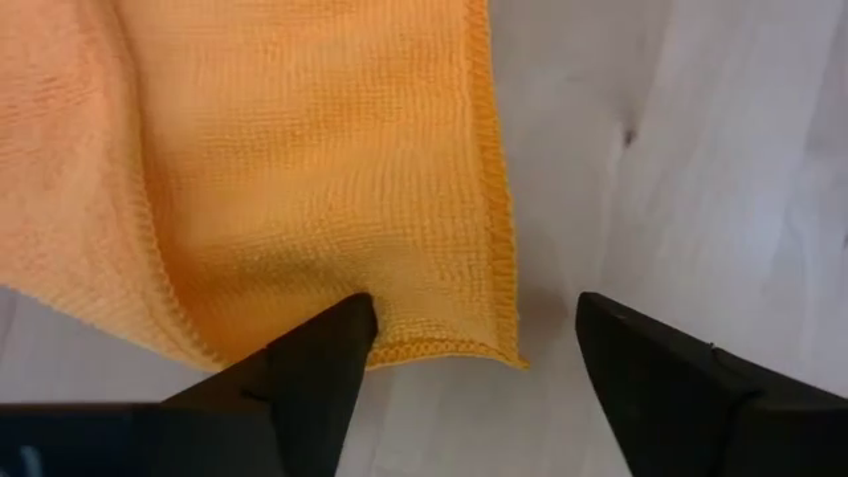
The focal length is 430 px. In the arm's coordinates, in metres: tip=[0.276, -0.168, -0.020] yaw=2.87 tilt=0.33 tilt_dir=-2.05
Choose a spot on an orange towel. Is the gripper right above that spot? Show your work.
Orange towel: at (252, 163)
Going straight down, the gripper lands at: (467, 317)
Gap right in the picture ≈ -0.055 m
Gap up in the picture ≈ 0.040 m
Picture right, in the arm's axes = (cos(yaw), sin(yaw)) = (cos(2.87), sin(2.87)) = (-0.963, 0.268)
Picture up, in the arm's axes = (-sin(yaw), cos(yaw)) = (-0.268, -0.963)
Move = gap right · picture right + gap up · picture up = -0.055 · (-0.963, 0.268) + 0.040 · (-0.268, -0.963) = (0.042, -0.053) m
Target = tip + move = (0.276, -0.168) + (0.042, -0.053) = (0.318, -0.221) m
Length of the move = √(0.042² + (-0.053)²) = 0.068 m
Lined up (within 0.02 m)? 0.068 ≥ 0.02, so no
